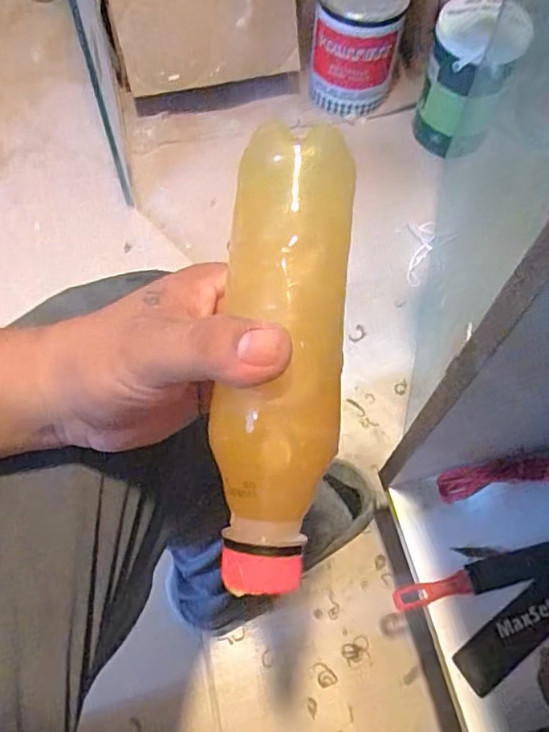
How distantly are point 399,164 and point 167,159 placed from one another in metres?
0.468

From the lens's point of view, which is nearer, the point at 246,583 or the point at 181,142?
the point at 246,583

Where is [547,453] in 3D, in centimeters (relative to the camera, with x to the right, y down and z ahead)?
(28.9, 9.2, 60.9)

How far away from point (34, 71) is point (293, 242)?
125.7cm

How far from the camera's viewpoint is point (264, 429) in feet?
0.684

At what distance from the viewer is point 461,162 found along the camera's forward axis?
105.9 cm

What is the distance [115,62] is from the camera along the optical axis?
1094 mm

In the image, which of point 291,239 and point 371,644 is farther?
point 371,644

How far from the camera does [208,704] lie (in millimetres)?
677

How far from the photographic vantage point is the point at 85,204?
1.017 m

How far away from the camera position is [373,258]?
99.4 centimetres

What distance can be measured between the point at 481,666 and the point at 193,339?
512 mm

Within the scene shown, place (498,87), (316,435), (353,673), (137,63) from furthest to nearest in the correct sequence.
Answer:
(137,63), (498,87), (353,673), (316,435)

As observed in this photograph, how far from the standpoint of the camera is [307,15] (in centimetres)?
103.0

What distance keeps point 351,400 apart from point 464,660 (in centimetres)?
38.7

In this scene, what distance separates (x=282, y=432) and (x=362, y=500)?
569 millimetres

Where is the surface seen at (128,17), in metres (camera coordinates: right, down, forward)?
(-0.263, -0.626, 0.996)

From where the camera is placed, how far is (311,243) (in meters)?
0.212

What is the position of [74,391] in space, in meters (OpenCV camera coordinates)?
(-0.080, 0.010, 0.231)

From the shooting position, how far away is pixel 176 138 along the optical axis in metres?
1.076

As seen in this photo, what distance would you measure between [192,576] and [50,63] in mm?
1113

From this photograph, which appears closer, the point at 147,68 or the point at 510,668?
the point at 510,668

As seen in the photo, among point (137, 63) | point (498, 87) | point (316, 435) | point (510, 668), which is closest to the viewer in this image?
point (316, 435)
